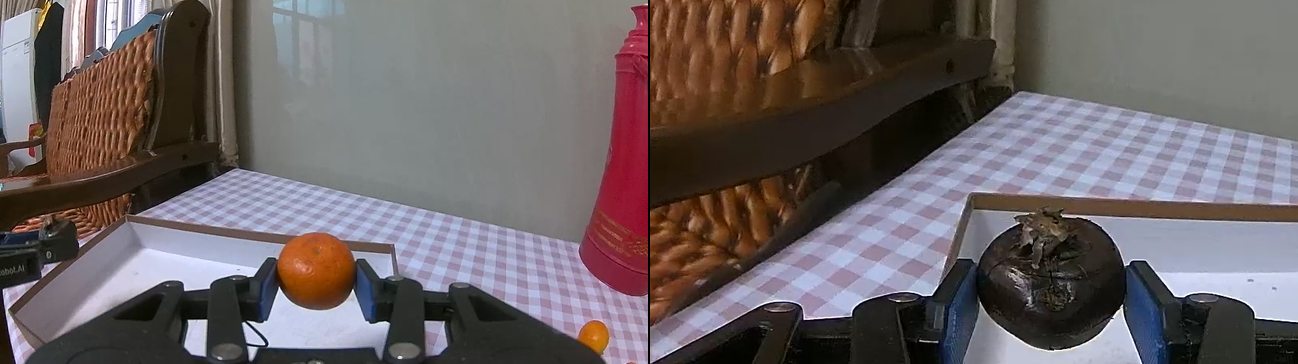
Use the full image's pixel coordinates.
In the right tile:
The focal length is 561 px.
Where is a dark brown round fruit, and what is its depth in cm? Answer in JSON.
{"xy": [1051, 280], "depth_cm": 13.1}
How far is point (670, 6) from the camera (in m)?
0.603
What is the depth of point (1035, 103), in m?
0.607
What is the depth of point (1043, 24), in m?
0.665
